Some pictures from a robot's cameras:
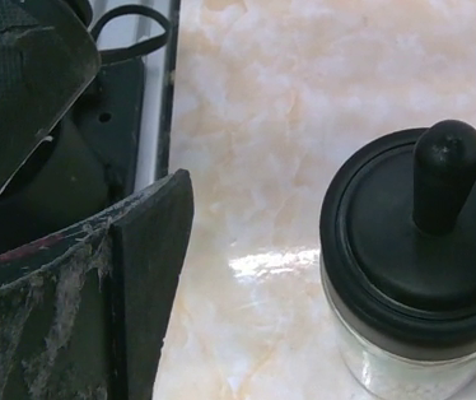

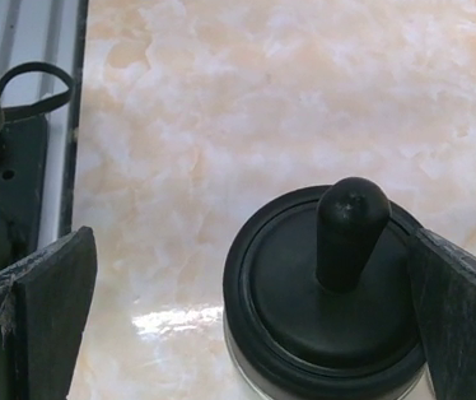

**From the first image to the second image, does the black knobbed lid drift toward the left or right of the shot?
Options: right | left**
left

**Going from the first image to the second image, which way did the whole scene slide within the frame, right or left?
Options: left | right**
left

